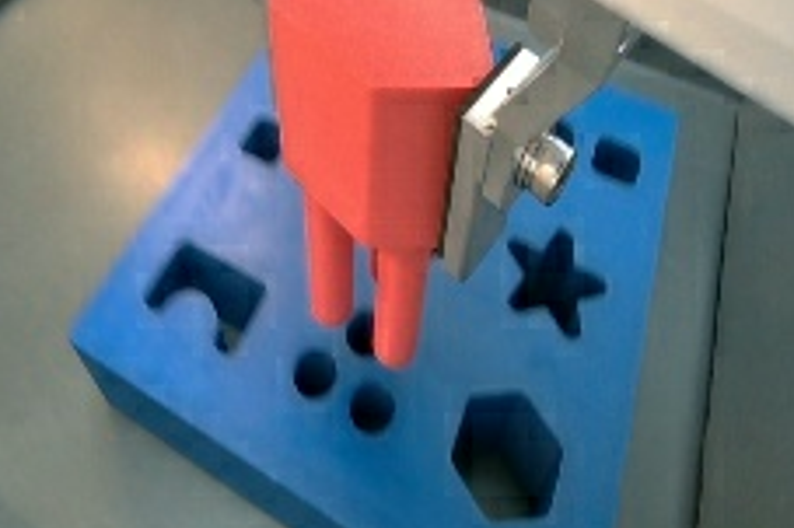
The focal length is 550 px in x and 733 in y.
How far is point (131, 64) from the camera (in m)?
0.40
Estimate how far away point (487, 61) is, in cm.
11.5
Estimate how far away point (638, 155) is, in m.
0.28
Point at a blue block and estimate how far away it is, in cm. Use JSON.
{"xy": [424, 477], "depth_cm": 21.2}
